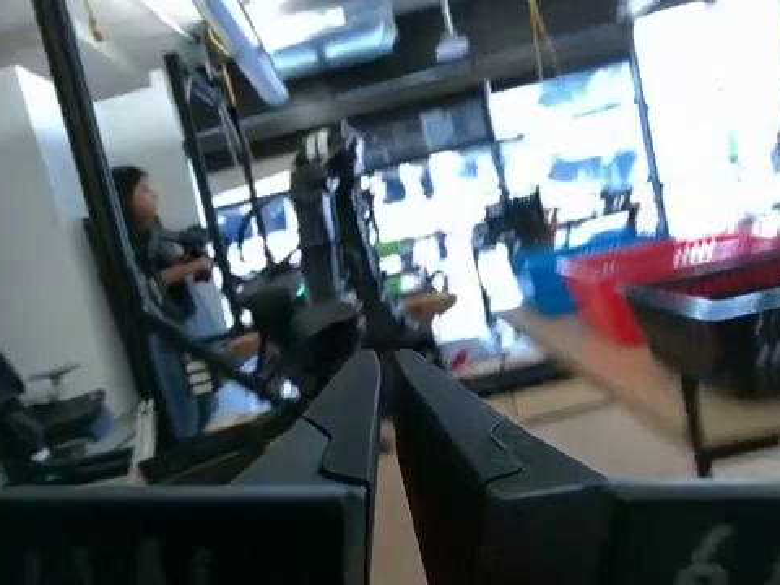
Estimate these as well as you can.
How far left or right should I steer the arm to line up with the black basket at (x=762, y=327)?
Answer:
Close to 19.0 centimetres to the right.
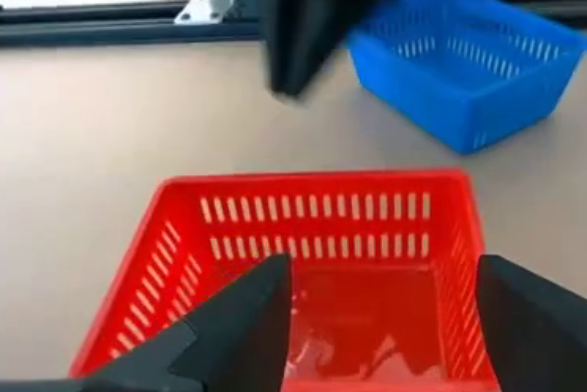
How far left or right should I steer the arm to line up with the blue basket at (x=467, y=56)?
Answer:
Close to 9.6 centimetres to the right.
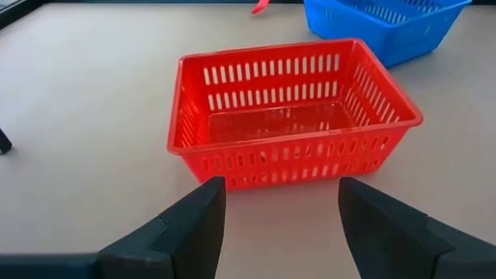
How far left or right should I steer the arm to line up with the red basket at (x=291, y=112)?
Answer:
Close to 2.3 centimetres to the right.
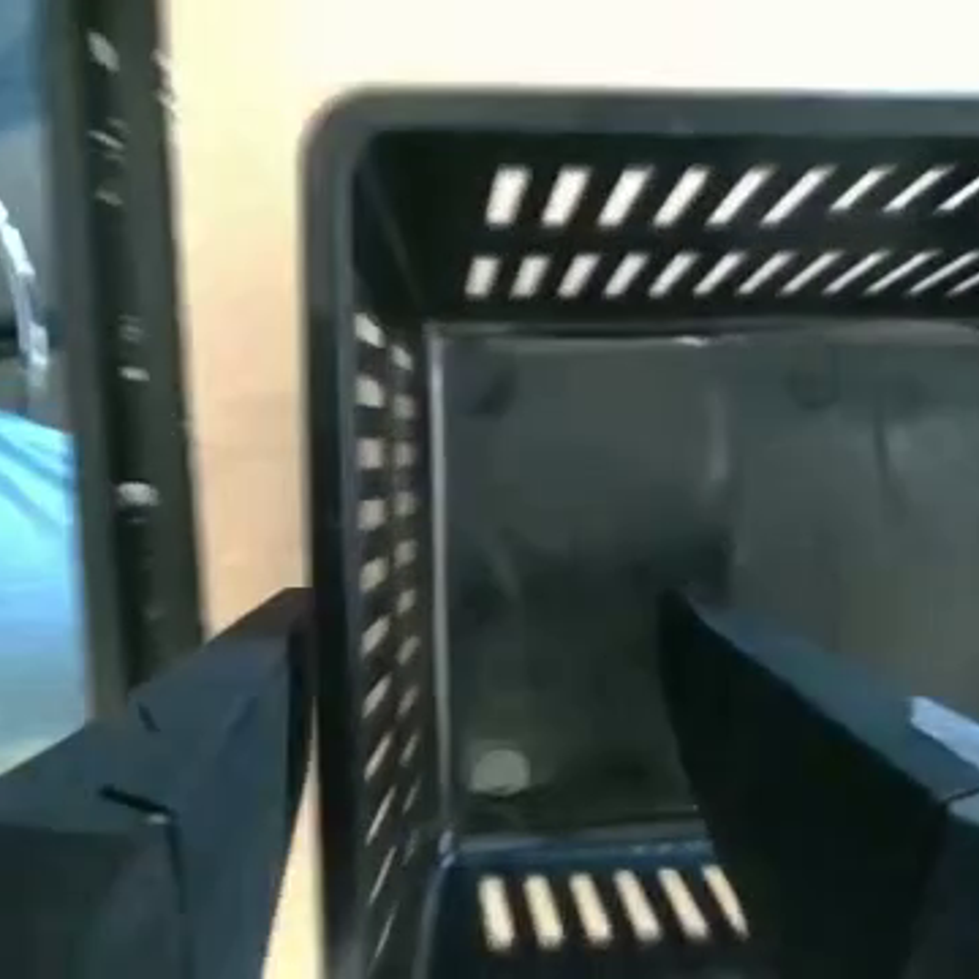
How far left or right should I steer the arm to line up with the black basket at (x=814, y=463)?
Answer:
Close to 5.3 centimetres to the right.
